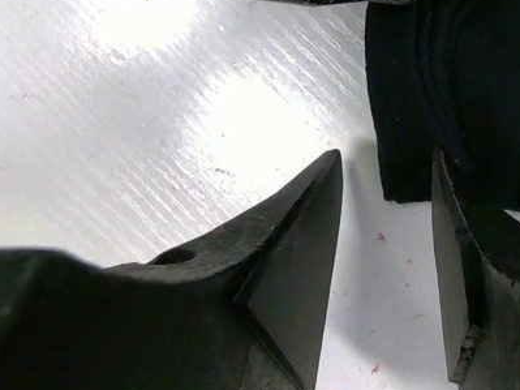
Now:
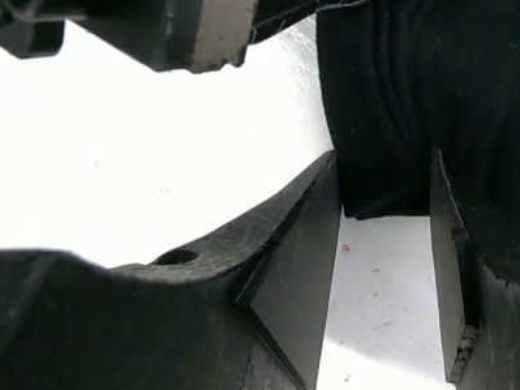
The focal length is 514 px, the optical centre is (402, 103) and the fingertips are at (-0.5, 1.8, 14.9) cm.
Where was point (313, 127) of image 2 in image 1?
[358, 116]
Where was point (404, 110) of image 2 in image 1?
[443, 100]
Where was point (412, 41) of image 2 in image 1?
[452, 38]
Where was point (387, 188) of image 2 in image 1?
[420, 175]
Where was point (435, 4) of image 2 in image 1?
[475, 5]
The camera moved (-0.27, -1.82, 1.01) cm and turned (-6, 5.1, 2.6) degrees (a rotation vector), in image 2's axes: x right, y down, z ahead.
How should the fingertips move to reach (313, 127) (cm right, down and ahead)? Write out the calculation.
Same point in image 1: (358, 116)
Lens distortion: small
With the camera's turn undone = (358, 116) rotated by (6, -5.1, -2.6) degrees = (311, 65)
Parallax in y = 65 - 127 = -62 px
Pixels from centre = 65 - 103 = -38 px
Depth = (focal length * move down - pixels from centre * move ahead) / parallax = (514 * (-1.82) - (-38) * 1.01) / (-62) = (-935.48 - (-38.38)) / (-62) = -897.1 / (-62) = 14.5 cm
Right of the camera = (x - centre x) * depth / focal length = (313 - 402) * 14.5 / 514 = -2.5 cm
Down from the camera = (y - centre y) * depth / focal length = (127 - 103) * 14.5 / 514 = 0.7 cm
Offset = (right, down, depth) - fingertips = (-2.5, 0.7, 14.5) - (-0.5, 1.8, 14.9) = (-2.0, -1.1, -0.4) cm
Between the fingers? maybe
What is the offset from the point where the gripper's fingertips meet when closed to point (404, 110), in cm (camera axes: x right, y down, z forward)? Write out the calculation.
Same point in image 1: (443, 100)
Lens distortion: small
With the camera's turn undone = (443, 100) rotated by (6, -5.1, -2.6) degrees = (396, 45)
Parallax in y = 45 - 110 = -65 px
Pixels from centre = 45 - 103 = -58 px
Depth = (focal length * move down - pixels from centre * move ahead) / parallax = (514 * (-1.82) - (-58) * 1.01) / (-65) = (-935.48 - (-58.58)) / (-65) = -876.9 / (-65) = 13.5 cm
Right of the camera = (x - centre x) * depth / focal length = (404 - 402) * 13.5 / 514 = 0.1 cm
Down from the camera = (y - centre y) * depth / focal length = (110 - 103) * 13.5 / 514 = 0.2 cm
Offset = (right, down, depth) - fingertips = (0.1, 0.2, 13.5) - (-0.5, 1.8, 14.9) = (0.6, -1.6, -1.4) cm
Between the fingers? no
